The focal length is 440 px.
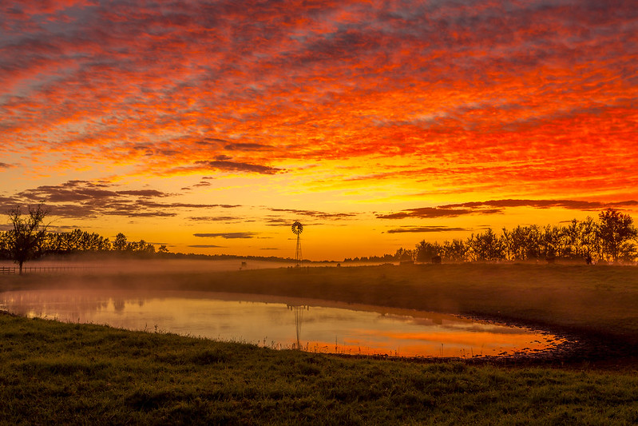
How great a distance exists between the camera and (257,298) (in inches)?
3046

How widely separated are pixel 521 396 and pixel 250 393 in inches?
410

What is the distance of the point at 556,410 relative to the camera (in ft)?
50.5

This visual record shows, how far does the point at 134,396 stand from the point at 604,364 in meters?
27.8

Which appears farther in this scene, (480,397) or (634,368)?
(634,368)

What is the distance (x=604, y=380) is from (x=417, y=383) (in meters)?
8.44

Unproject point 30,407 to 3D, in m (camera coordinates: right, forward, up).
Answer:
(-9.96, 15.29, -6.71)

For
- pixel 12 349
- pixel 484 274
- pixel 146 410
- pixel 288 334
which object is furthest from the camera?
pixel 484 274

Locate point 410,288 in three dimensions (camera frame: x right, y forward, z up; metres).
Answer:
(14.69, 71.38, -12.11)

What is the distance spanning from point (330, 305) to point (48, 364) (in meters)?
48.4

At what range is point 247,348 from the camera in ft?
81.3

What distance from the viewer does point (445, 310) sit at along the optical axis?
5606 centimetres

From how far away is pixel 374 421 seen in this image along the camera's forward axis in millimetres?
14562

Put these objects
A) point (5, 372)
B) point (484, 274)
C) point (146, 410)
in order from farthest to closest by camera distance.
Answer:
point (484, 274) → point (5, 372) → point (146, 410)

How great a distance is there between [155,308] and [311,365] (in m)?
45.8

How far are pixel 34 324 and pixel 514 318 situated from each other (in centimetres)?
4558

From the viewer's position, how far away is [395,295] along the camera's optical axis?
68250 mm

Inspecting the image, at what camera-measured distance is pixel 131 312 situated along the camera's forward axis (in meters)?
55.3

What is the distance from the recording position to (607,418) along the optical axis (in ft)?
47.7

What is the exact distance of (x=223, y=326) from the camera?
4291 centimetres

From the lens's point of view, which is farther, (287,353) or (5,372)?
(287,353)

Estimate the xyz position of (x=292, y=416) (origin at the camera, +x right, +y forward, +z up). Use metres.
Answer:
(-0.88, 14.81, -6.79)

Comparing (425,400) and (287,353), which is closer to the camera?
(425,400)
